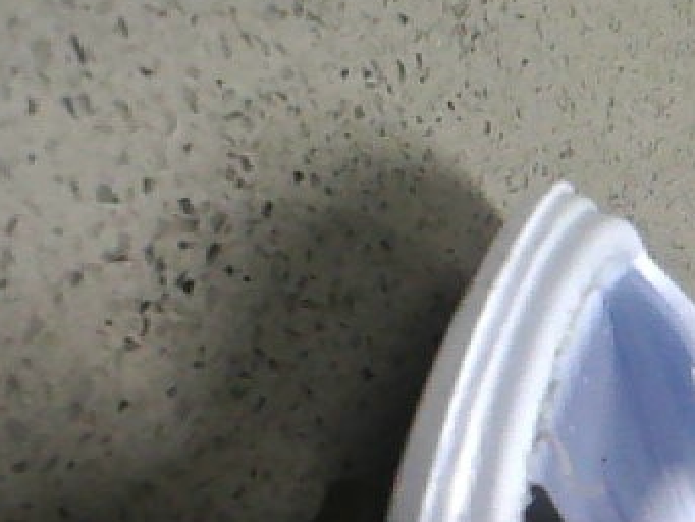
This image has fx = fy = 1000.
[request] Find the depth of pixel (274, 423).
A) 317 mm
B) 150 mm
[reply] B)
[request] Quick one: pixel (628, 453) or pixel (500, 129), which is farther out from the camera?
A) pixel (628, 453)
B) pixel (500, 129)
[reply] B)
[request] What distance is pixel (104, 64) from the camera at?
A) 322 mm
B) 127 mm
C) 203 mm
[reply] B)
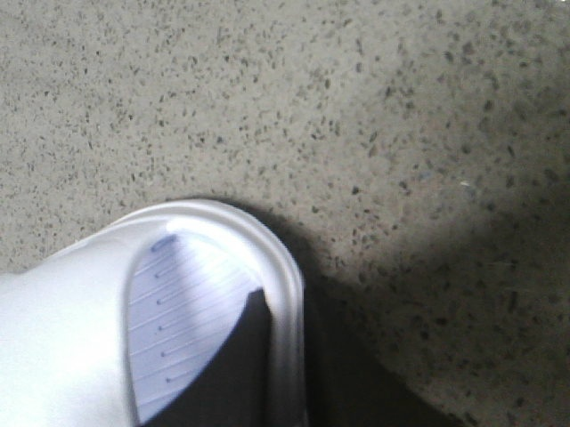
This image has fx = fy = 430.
[request] Find the depth of pixel (540, 244).
A) 207 mm
B) 101 mm
[reply] B)
[request] Quick one: pixel (347, 212) or pixel (89, 199), which is farther out from the camera?
A) pixel (89, 199)
B) pixel (347, 212)
[reply] A)
[request] What distance is pixel (410, 137) from the camera at?
A) 74 mm
B) 28 mm
C) 46 mm
D) 119 mm
[reply] D)
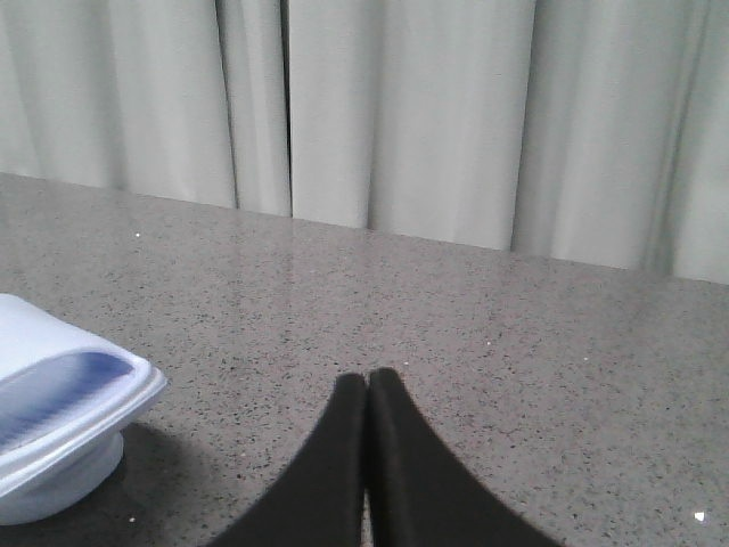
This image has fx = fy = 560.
[request] Find the depth of pixel (391, 396).
A) 63 mm
B) 100 mm
C) 158 mm
[reply] B)
[request] Quick one: pixel (564, 509) or pixel (488, 138), which is farther out from the camera?
A) pixel (564, 509)
B) pixel (488, 138)
[reply] B)
[request] What distance is pixel (605, 279) from the camera at?
A) 574 mm
B) 1195 mm
[reply] A)
